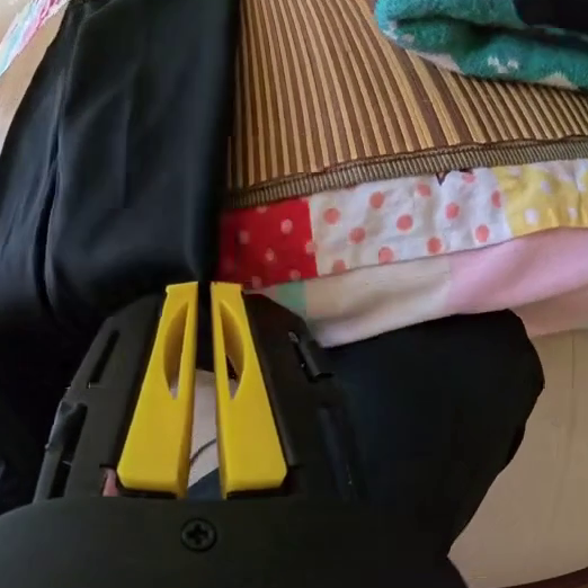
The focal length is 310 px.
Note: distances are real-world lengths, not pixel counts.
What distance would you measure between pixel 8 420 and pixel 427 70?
61.2 cm

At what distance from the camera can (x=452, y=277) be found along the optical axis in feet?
0.514

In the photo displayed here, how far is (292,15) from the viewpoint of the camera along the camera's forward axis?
0.199 m

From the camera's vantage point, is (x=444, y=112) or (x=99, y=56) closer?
(x=444, y=112)

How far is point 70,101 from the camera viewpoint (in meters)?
0.225

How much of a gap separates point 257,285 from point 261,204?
0.159ft

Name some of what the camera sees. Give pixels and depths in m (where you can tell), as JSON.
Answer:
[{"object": "pants", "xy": [131, 134]}, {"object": "mat", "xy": [333, 79], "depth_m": 0.181}]

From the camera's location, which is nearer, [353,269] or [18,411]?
[353,269]

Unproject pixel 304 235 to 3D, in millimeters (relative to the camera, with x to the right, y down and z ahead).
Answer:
(7, -32, 177)

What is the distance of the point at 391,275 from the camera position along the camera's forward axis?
16.6 cm

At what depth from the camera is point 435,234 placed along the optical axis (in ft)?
0.522

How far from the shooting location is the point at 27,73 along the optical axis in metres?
0.409

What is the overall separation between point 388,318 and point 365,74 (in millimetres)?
148

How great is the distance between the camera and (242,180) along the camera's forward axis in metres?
0.189

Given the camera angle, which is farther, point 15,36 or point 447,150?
point 15,36

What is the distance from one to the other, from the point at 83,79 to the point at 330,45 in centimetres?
24.1

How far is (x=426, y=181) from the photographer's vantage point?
0.162 meters

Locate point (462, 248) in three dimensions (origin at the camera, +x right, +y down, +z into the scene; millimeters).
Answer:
(87, -22, 153)
